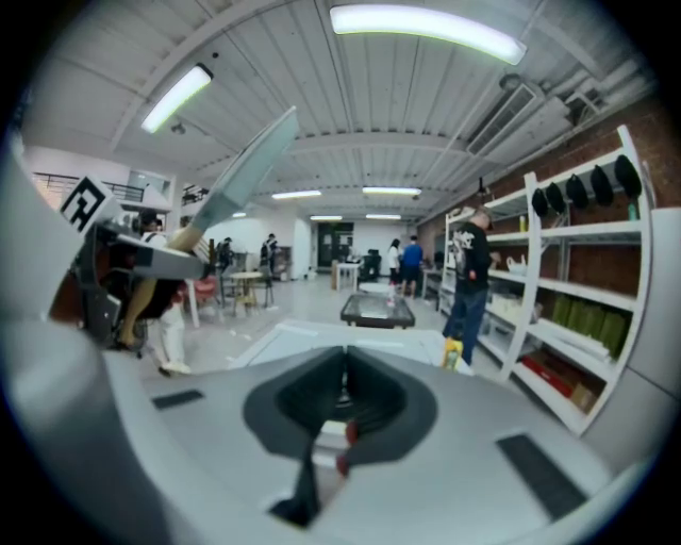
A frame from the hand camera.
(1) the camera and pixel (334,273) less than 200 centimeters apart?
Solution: no
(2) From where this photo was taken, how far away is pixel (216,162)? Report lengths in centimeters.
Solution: about 237.7 centimeters
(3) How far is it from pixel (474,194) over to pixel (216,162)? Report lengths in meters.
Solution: about 5.325 meters
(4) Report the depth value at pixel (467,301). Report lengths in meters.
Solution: about 1.257 meters
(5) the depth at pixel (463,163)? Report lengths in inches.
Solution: about 87.2 inches
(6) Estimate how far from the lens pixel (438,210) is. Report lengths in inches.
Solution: about 163.9 inches
